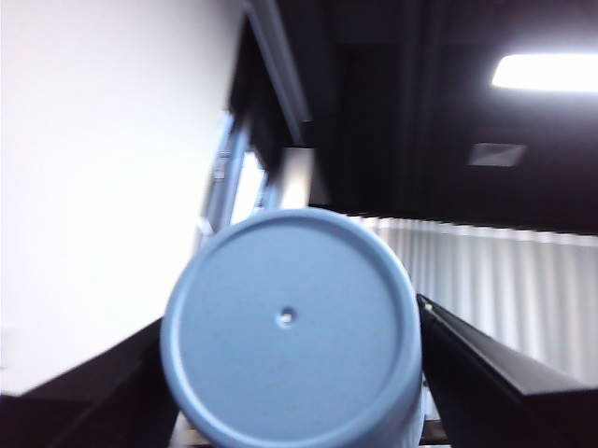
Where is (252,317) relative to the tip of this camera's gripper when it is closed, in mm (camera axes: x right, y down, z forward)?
(-11, -7, -41)

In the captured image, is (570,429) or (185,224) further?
(185,224)

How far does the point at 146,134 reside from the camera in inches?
45.58

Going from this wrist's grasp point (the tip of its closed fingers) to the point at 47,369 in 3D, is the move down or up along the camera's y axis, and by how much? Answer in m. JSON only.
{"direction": "down", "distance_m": 0.282}

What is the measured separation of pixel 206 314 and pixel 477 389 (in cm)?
6.1

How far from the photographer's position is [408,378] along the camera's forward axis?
0.082m

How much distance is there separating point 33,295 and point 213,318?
0.934 m

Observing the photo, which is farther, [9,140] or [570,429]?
[9,140]

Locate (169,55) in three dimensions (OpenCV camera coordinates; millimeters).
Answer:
(-393, -489, 1231)

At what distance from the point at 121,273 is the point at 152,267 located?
0.145 m

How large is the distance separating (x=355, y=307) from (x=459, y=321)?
0.035m

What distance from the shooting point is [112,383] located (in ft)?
0.272

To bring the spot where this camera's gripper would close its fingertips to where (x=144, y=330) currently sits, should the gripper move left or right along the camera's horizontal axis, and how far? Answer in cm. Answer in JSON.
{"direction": "left", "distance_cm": 4.0}

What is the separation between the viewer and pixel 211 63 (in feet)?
4.913

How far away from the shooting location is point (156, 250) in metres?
1.267

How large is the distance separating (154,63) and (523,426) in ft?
4.150

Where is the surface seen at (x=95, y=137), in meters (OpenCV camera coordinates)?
(-0.477, -0.198, 0.968)

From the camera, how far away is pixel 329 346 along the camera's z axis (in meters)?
0.087

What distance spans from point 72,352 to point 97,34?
0.716 meters

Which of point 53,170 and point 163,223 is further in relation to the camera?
point 163,223

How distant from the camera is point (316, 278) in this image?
0.312 feet

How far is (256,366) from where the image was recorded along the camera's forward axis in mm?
86

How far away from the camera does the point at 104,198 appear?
1.019m

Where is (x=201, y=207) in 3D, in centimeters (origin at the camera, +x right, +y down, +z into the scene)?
(-37.8, -6.1, 153.3)

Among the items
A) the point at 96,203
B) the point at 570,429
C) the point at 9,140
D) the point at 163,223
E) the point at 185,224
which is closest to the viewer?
the point at 570,429

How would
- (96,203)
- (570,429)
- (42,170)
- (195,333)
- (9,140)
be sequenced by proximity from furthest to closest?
(96,203) > (42,170) > (9,140) > (195,333) > (570,429)

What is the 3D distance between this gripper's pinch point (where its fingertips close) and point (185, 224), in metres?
1.362
